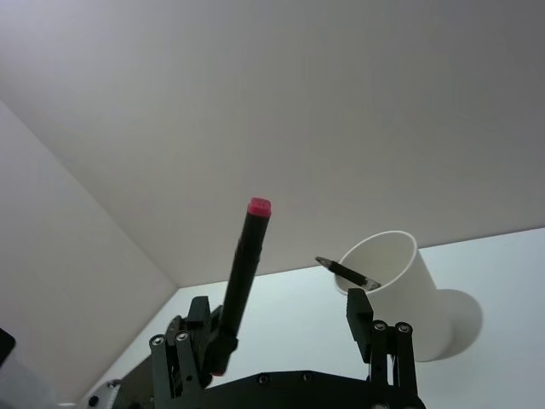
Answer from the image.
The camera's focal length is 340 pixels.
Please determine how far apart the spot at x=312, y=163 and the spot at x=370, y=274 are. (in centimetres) 18.3 centimetres.
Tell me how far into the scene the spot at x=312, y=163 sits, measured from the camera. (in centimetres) 47.4 centimetres.
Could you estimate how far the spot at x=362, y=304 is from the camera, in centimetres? 15.9 centimetres.
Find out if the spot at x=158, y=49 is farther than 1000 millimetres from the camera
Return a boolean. False
